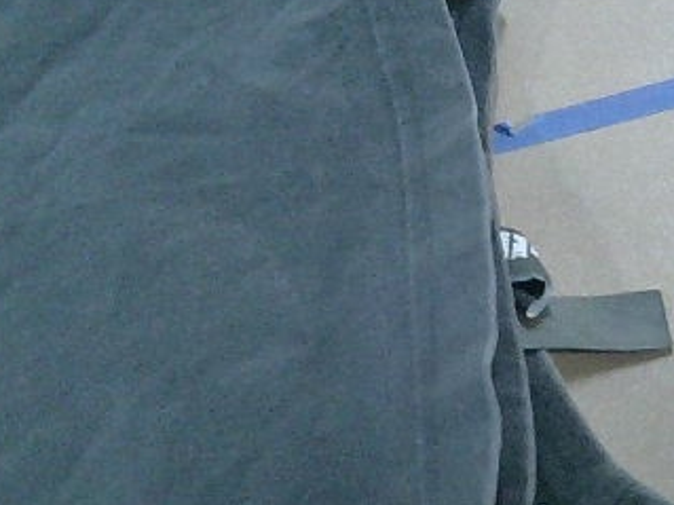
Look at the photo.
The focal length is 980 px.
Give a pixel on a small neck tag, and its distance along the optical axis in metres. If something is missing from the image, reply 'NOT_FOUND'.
(603, 324), 0.22 m

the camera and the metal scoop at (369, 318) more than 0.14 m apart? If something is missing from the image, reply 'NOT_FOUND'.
NOT_FOUND

